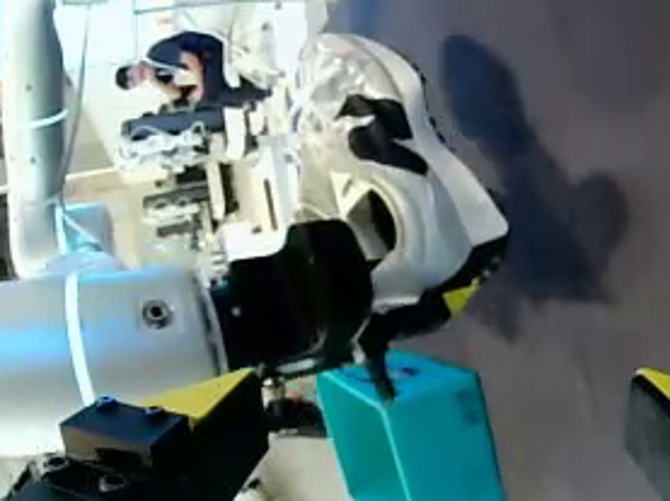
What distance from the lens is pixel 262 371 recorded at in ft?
0.986

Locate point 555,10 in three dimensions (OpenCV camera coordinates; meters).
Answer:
(0.190, -0.213, 0.389)

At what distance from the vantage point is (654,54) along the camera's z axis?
0.303m

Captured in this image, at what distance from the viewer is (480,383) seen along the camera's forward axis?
0.653 meters

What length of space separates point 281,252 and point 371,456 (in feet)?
2.521

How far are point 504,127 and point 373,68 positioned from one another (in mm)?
162

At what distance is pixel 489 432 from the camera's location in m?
0.653

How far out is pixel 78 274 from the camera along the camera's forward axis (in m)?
0.275

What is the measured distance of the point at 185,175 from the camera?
6130mm

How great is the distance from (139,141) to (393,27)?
387.8 centimetres

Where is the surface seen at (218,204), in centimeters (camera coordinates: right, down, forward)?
(-127.4, -46.9, 547.5)

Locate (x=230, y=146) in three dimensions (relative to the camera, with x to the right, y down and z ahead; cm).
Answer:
(-97.1, -91.7, 456.1)

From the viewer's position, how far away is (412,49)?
25.45 inches

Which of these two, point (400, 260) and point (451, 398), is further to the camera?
point (451, 398)

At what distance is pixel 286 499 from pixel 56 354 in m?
8.852

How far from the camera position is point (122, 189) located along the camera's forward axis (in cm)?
620.4

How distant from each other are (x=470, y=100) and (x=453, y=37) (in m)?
0.081

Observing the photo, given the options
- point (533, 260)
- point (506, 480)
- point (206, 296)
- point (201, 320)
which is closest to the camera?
point (201, 320)

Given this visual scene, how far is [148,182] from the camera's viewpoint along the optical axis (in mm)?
6239

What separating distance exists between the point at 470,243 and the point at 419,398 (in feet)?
1.049

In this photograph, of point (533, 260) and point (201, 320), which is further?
point (533, 260)

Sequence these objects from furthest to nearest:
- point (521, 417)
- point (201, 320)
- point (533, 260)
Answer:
point (521, 417) > point (533, 260) > point (201, 320)
